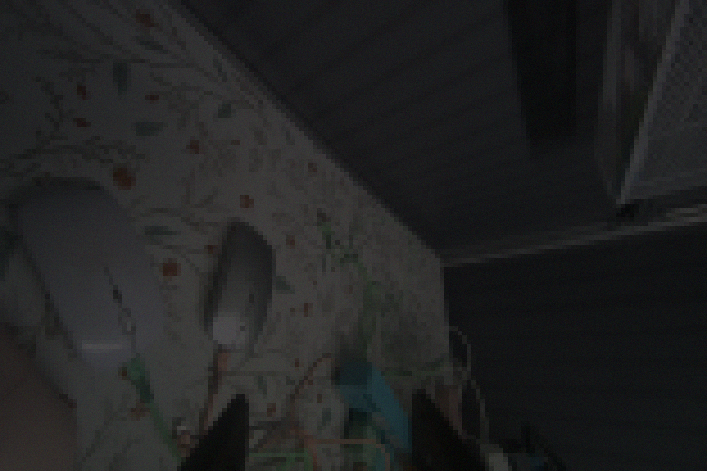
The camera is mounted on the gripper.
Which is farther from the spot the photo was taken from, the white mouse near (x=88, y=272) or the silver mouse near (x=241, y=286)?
The silver mouse.
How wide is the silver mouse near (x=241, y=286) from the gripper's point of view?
Approximately 55 millimeters.
